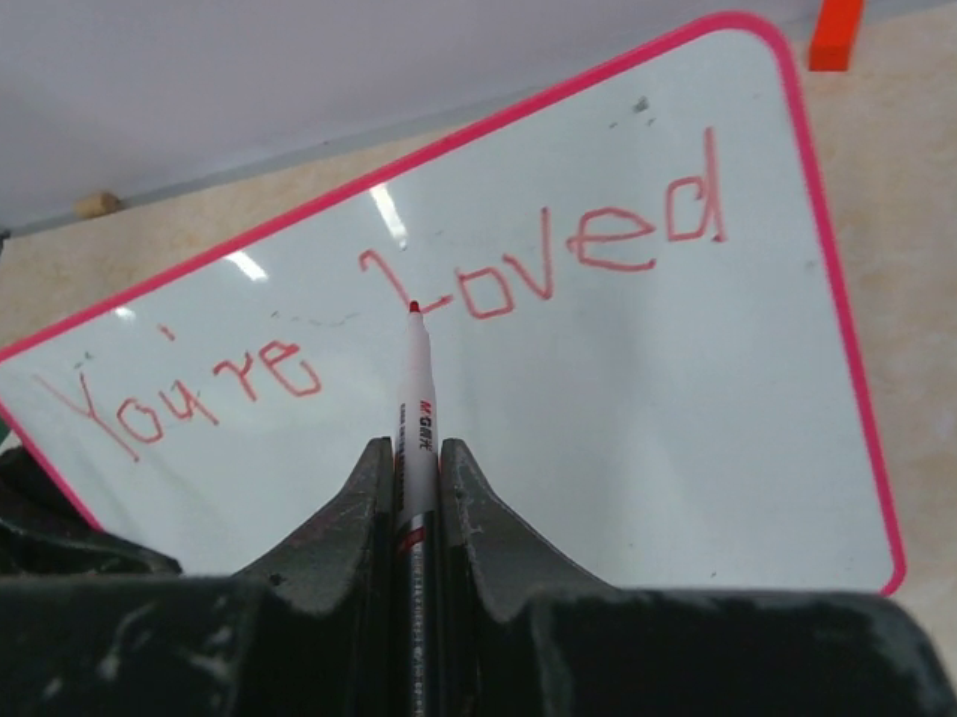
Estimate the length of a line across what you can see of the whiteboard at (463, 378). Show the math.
Physical size ≈ 41.9 cm
Endpoints: (50, 472), (845, 293)
Apparent size = √((845 − 50)² + (472 − 293)²) = 815 px
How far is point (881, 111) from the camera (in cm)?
43.2
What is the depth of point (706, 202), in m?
0.253
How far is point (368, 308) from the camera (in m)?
0.298
